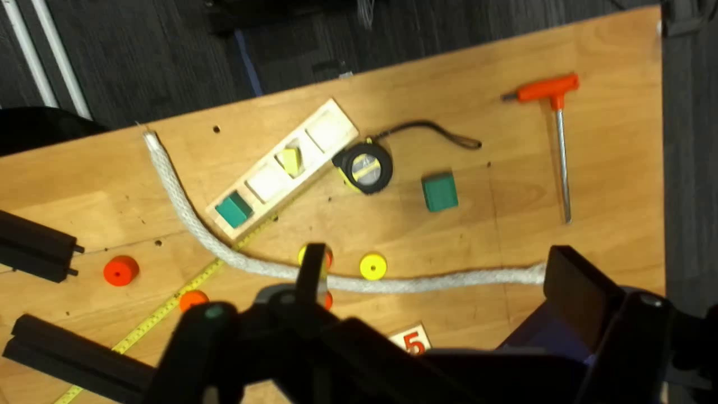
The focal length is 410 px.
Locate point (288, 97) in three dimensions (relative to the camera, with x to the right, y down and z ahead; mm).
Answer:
(-90, -133, 510)

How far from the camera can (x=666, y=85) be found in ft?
4.699

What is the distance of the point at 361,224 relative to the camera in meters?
0.553

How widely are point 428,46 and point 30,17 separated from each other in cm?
124.5

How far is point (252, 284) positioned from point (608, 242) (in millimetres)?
501

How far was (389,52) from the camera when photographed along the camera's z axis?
4.465 ft

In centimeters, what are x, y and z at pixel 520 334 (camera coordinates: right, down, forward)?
(22.9, 18.7, 59.0)

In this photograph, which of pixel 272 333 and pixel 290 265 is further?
pixel 290 265

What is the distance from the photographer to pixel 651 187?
0.560 m

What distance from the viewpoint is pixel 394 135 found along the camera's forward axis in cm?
52.7

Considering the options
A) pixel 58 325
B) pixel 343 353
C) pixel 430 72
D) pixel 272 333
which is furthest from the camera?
pixel 58 325

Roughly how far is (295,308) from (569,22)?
159.4 cm

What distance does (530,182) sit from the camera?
1.805 feet

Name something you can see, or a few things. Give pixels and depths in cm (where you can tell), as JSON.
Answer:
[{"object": "slotted wooden tray", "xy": [308, 146], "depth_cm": 52.1}, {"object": "T-handle hex key", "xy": [552, 88], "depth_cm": 50.0}, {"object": "white rope", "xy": [404, 284]}, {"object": "green cube", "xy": [440, 192], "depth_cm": 51.8}, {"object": "tape measure", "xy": [367, 169], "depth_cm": 50.2}, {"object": "green block", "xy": [234, 210], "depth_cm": 51.2}]

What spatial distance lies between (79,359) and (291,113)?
0.452 metres

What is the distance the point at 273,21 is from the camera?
1.309 metres

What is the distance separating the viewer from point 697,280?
163.0 cm

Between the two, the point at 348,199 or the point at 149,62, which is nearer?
the point at 348,199
